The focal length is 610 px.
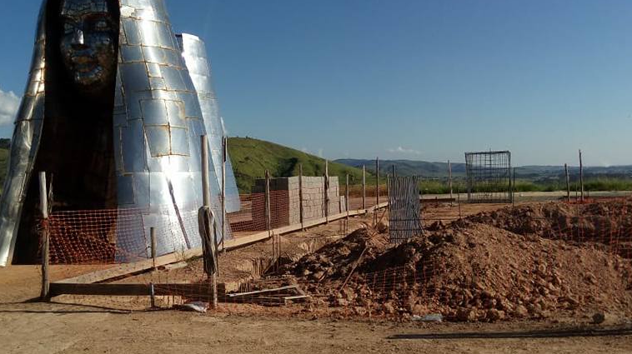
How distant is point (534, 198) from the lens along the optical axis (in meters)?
30.3

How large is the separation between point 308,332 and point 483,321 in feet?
6.09

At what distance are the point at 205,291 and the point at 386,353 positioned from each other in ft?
10.5

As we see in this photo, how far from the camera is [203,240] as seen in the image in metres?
7.49

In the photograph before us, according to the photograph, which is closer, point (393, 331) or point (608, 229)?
point (393, 331)

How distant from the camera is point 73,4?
12.4 m

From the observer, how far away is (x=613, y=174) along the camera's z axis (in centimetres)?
2695

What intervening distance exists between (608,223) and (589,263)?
3.83 metres

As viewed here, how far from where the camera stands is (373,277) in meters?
8.32

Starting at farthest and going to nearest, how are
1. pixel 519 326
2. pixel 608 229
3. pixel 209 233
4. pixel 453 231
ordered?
1. pixel 608 229
2. pixel 453 231
3. pixel 209 233
4. pixel 519 326

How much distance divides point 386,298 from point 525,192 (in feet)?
105

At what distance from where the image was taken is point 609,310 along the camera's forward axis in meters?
6.72

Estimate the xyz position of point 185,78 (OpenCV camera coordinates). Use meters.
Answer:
(-2.93, -2.21, 13.53)

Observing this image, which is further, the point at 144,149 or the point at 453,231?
the point at 144,149

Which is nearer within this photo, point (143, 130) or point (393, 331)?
point (393, 331)

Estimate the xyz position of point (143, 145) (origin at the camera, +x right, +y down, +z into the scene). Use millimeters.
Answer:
(-3464, -638, 12146)

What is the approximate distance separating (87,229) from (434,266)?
30.3 feet

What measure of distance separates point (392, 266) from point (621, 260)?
3123 mm

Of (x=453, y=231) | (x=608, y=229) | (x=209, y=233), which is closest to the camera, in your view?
(x=209, y=233)

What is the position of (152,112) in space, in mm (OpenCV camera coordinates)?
(-3368, -1343, 12457)

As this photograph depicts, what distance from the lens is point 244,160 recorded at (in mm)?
61730

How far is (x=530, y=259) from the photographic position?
8.21 metres

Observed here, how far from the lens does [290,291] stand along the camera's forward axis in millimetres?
8147
